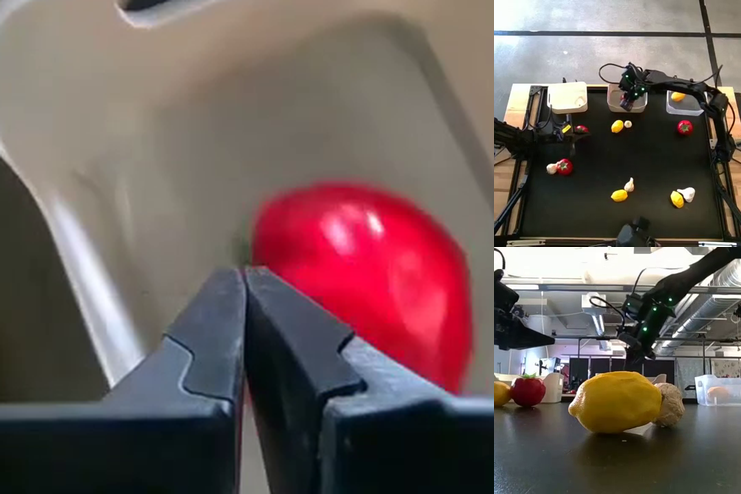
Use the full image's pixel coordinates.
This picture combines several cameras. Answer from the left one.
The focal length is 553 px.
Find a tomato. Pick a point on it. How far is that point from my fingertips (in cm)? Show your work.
Where the fingertips would meet: pixel (251, 289), depth ~ 10.9 cm
Tomato: pixel (372, 271), depth ~ 12.7 cm
Forward = object depth - fingertip depth = 12.7 - 10.9 = 1.8 cm
Right of the fingertips ~ 3.0 cm
Down from the fingertips ~ -0.1 cm
Distance = sqrt(forward**2 + right**2 + down**2) = sqrt(1.8**2 + 3.0**2 + (-0.1)**2) = 3.5 cm
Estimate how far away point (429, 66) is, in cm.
18.5
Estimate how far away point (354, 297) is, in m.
0.126
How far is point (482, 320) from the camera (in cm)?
17.6
